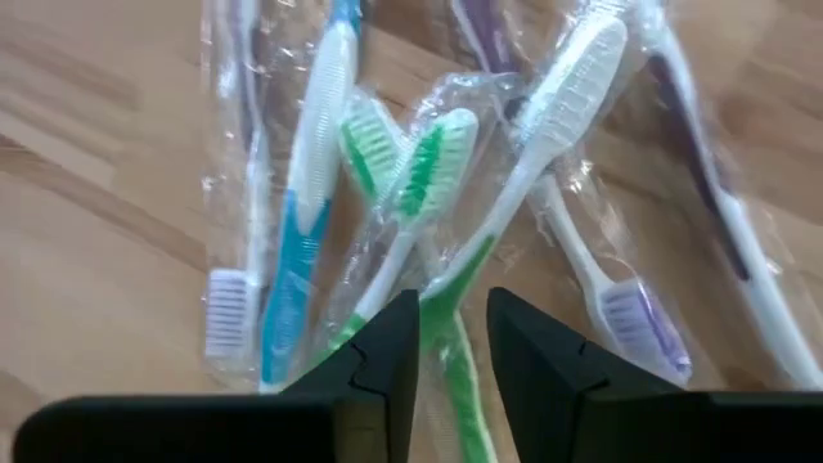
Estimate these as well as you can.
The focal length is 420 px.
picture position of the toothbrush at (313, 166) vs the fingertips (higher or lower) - higher
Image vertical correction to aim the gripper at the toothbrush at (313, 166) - up
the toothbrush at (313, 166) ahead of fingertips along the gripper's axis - 2.4 centimeters
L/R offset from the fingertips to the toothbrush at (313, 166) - 4.1 centimeters left
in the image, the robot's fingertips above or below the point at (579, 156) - below
